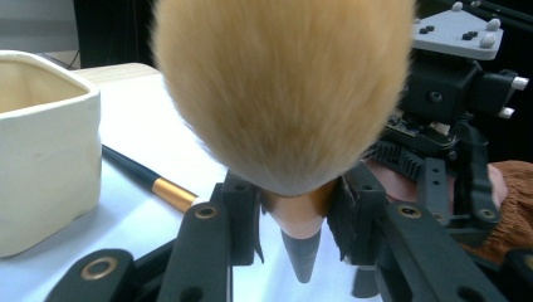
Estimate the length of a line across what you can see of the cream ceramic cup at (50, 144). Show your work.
True size ≈ 12.2 cm
Edge pixels: (50, 63), (50, 234)
Size in the image = 234 - 63 = 171 px
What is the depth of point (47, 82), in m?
0.199
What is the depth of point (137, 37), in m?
1.247
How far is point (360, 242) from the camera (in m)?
0.077
